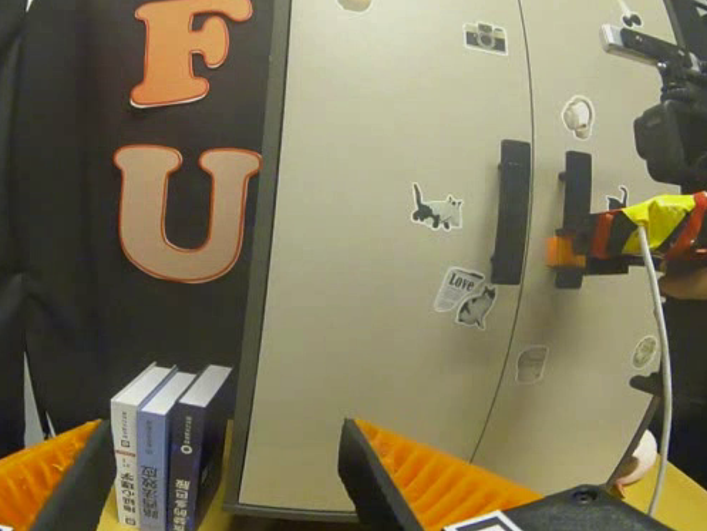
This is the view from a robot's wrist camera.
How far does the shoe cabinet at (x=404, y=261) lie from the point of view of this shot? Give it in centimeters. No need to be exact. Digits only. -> 51
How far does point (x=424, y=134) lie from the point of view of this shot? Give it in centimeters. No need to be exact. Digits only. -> 49
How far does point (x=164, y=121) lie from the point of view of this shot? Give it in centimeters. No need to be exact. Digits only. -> 87
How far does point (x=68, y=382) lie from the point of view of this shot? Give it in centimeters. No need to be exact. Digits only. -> 97
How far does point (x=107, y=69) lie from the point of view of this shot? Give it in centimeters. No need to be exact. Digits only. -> 83
